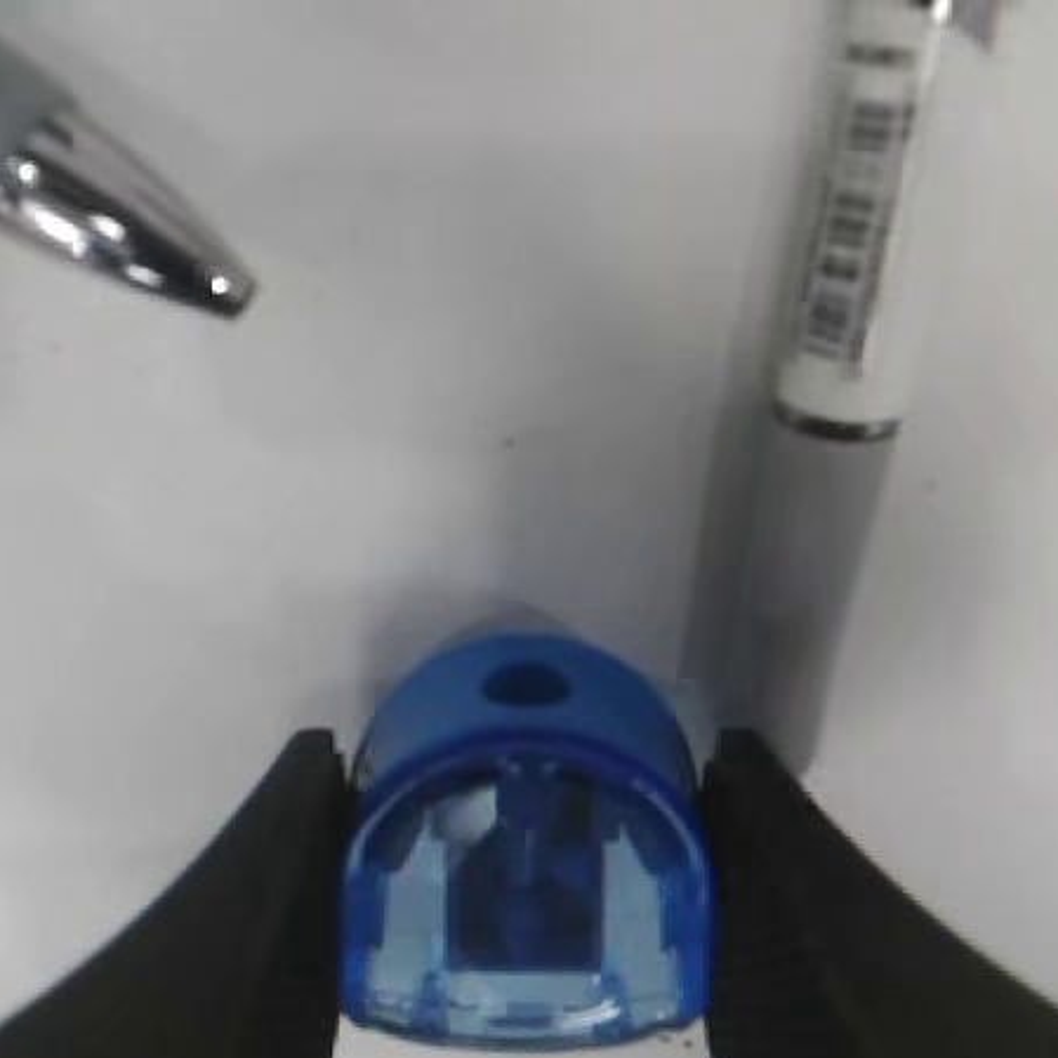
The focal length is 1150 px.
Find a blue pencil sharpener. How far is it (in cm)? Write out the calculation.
Location: (529, 884)
Edges: (527, 632), (527, 1047)
Size in pixels = 1047 - 632 = 415 px
Real size ≈ 3.8 cm
Distance from the camera = focal length · real size / size in pixels = 1150 · 3.8 / 415 = 10.5 cm
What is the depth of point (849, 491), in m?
0.107
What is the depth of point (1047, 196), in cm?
10.6
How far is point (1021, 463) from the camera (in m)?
0.118
